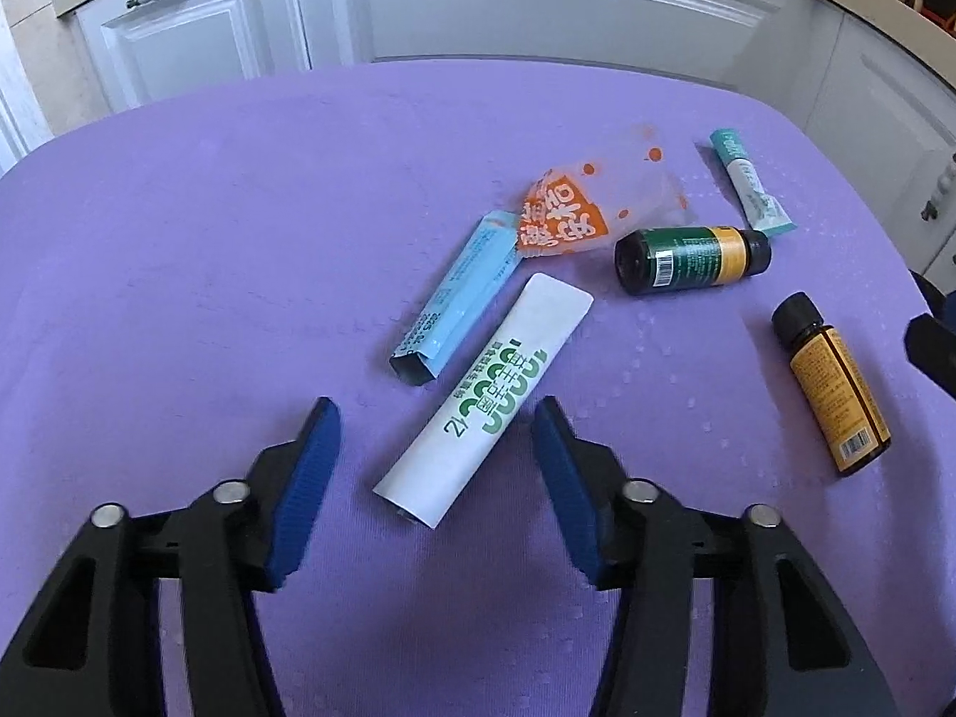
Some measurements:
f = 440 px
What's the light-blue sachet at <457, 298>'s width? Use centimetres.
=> 1.7 centimetres
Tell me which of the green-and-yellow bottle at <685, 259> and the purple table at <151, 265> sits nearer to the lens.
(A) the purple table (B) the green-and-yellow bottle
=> B
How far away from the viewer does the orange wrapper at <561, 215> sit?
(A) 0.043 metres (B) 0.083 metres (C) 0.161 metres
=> C
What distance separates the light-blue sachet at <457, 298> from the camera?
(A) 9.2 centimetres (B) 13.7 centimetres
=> B
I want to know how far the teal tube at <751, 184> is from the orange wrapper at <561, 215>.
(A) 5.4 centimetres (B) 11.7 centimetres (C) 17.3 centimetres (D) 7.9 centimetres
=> B
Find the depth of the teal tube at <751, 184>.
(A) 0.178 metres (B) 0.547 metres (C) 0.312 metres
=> A
